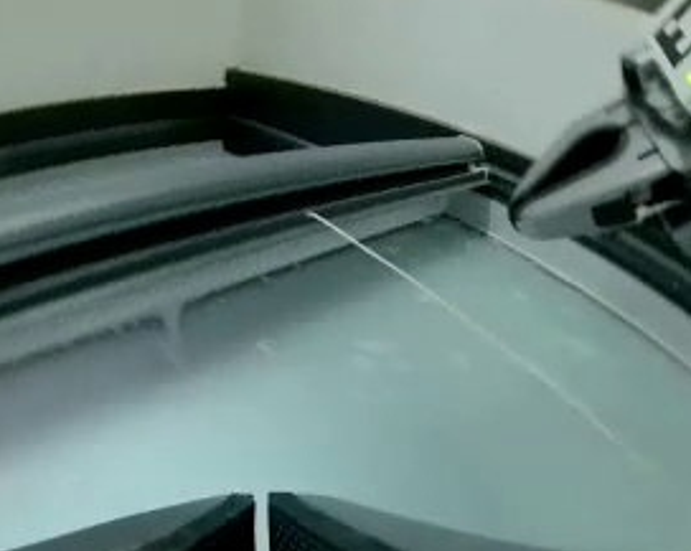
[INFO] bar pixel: <105, 219>
